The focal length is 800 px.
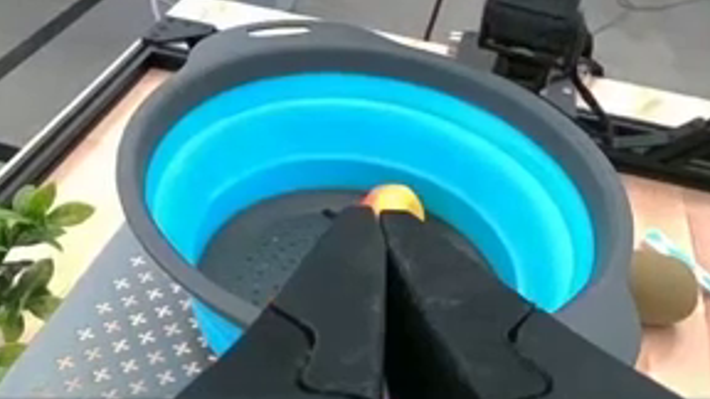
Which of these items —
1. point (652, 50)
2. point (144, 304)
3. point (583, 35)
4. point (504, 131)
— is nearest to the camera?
point (144, 304)

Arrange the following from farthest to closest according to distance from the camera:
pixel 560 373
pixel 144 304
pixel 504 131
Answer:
pixel 504 131
pixel 144 304
pixel 560 373

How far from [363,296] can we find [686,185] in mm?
738

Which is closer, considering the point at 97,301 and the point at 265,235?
the point at 97,301

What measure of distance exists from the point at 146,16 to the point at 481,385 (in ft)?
9.134

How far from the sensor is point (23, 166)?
623 mm

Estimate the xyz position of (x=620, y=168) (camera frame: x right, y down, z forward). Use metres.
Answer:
(0.244, -0.030, 0.756)

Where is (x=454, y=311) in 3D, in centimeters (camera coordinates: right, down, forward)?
(0.9, 1.0, 7.7)

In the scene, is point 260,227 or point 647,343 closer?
point 260,227

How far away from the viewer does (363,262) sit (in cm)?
8.8

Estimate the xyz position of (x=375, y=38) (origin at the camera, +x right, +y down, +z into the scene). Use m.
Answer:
(0.010, -0.082, 0.400)

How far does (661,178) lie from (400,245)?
716 millimetres

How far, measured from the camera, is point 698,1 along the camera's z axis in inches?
130.46

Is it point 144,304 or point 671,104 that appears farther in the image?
point 671,104

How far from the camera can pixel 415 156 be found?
15.62 inches

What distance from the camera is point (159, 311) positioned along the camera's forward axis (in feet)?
1.138

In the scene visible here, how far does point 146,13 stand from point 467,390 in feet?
9.188

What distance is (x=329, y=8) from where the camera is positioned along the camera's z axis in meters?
2.855

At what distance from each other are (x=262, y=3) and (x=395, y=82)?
2.234 m

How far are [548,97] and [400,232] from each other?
706 millimetres

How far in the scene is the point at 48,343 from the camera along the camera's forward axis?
32.7 cm

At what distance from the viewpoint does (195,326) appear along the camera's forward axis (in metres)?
0.343

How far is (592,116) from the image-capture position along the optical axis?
0.781m
